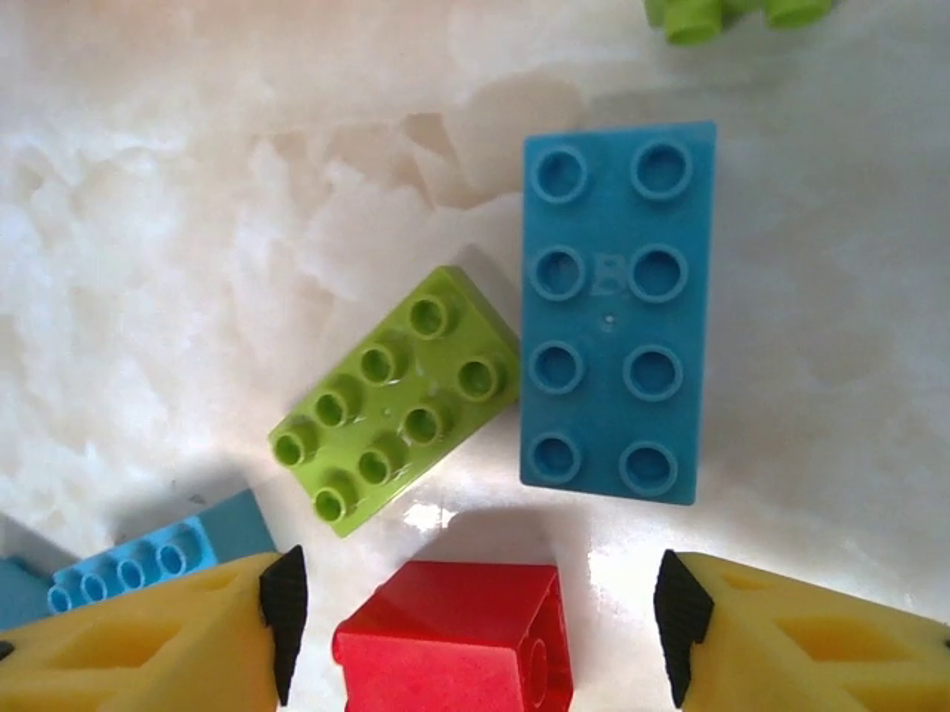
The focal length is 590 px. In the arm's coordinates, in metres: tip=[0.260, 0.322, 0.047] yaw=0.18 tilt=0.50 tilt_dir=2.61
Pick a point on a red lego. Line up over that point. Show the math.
Red lego: pixel (453, 638)
Where the gripper would land: (546, 499)
Gap right in the image ≈ -0.009 m
Gap up in the image ≈ -0.017 m
Image right, in the arm's axes = (cos(yaw), sin(yaw)) = (cos(0.18), sin(0.18)) = (0.984, 0.179)
Image up, in the arm's axes = (-sin(yaw), cos(yaw)) = (-0.179, 0.984)
Move = gap right * image right + gap up * image up = -0.009 * (0.984, 0.179) + (-0.017) * (-0.179, 0.984) = (-0.006, -0.018) m
New position = tip + move = (0.260, 0.322) + (-0.006, -0.018) = (0.254, 0.304) m
Distance to move = sqrt((-0.006)^2 + (-0.018)^2) = 0.019 m
Already lined up (within 0.02 m)? 0.019 < 0.02, so yes
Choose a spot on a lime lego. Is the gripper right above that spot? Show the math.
Lime lego: pixel (400, 398)
Where the gripper would land: (546, 499)
Gap right in the image ≈ -0.030 m
Gap up in the image ≈ 0.023 m
Image right, in the arm's axes = (cos(yaw), sin(yaw)) = (cos(0.18), sin(0.18)) = (0.984, 0.179)
Image up, in the arm's axes = (-sin(yaw), cos(yaw)) = (-0.179, 0.984)
Move = gap right * image right + gap up * image up = -0.030 * (0.984, 0.179) + 0.023 * (-0.179, 0.984) = (-0.034, 0.017) m
New position = tip + move = (0.260, 0.322) + (-0.034, 0.017) = (0.226, 0.339) m
Distance to move = sqrt((-0.034)^2 + 0.017^2) = 0.038 m
Lined up (within 0.02 m)? 0.038 >= 0.02, so no
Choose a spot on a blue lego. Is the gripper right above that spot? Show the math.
Blue lego: pixel (621, 312)
Where the gripper would land: (546, 499)
Gap right in the image ≈ 0.018 m
Gap up in the image ≈ 0.042 m
Image right, in the arm's axes = (cos(yaw), sin(yaw)) = (cos(0.18), sin(0.18)) = (0.984, 0.179)
Image up, in the arm's axes = (-sin(yaw), cos(yaw)) = (-0.179, 0.984)
Move = gap right * image right + gap up * image up = 0.018 * (0.984, 0.179) + 0.042 * (-0.179, 0.984) = (0.010, 0.045) m
New position = tip + move = (0.260, 0.322) + (0.010, 0.045) = (0.270, 0.367) m
Distance to move = sqrt(0.010^2 + 0.045^2) = 0.046 m
Lined up (within 0.02 m)? 0.046 >= 0.02, so no
